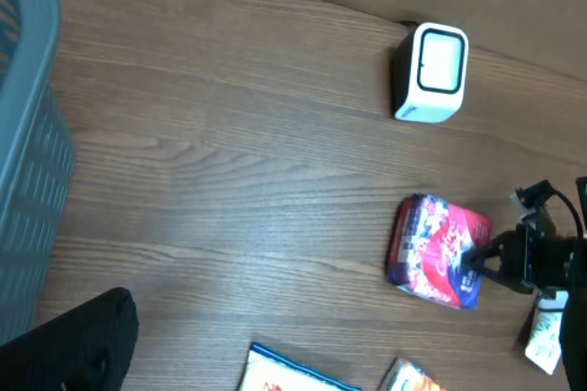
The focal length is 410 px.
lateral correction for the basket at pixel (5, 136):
left
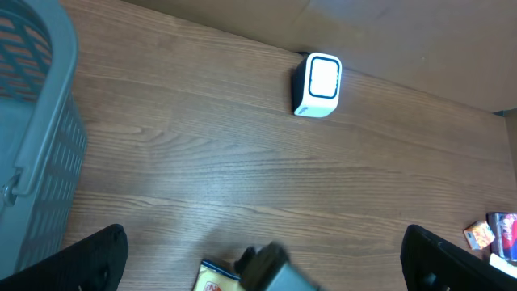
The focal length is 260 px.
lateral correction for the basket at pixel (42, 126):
left
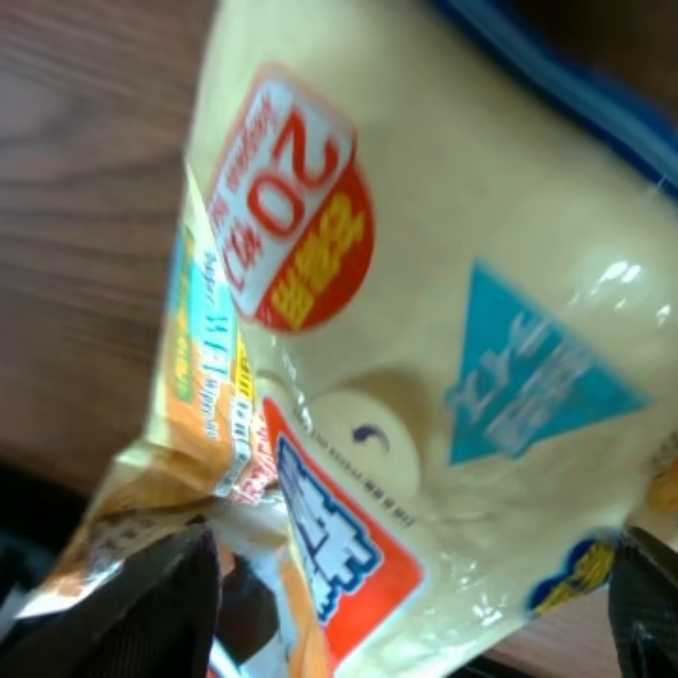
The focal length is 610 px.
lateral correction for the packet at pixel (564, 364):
right
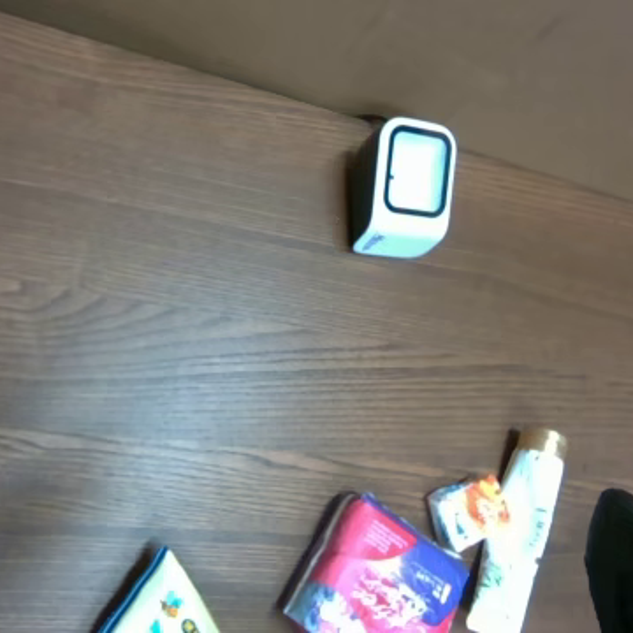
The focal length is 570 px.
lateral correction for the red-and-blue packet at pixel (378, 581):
right
